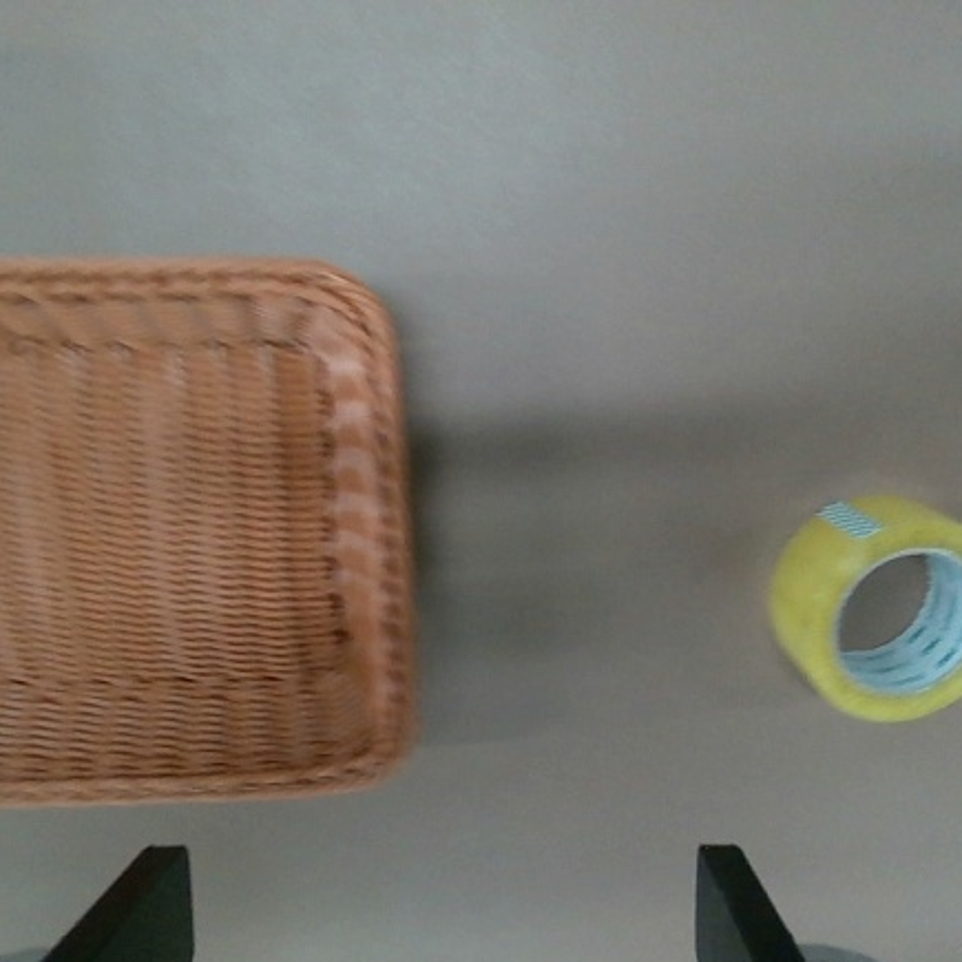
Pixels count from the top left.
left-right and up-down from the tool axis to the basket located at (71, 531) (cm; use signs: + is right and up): (-20.1, 4.4)
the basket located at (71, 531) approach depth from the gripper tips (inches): 10.3
